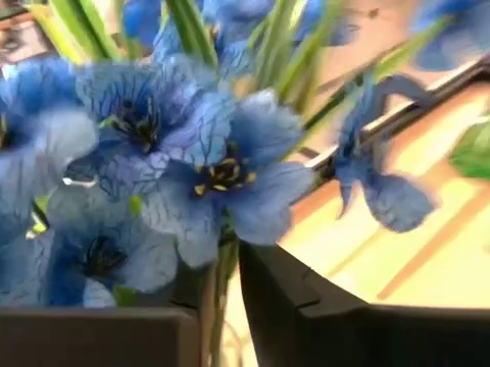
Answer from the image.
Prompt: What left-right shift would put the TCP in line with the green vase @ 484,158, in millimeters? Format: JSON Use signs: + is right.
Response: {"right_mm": 306}

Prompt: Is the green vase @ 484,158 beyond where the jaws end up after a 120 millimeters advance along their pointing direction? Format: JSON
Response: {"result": true}

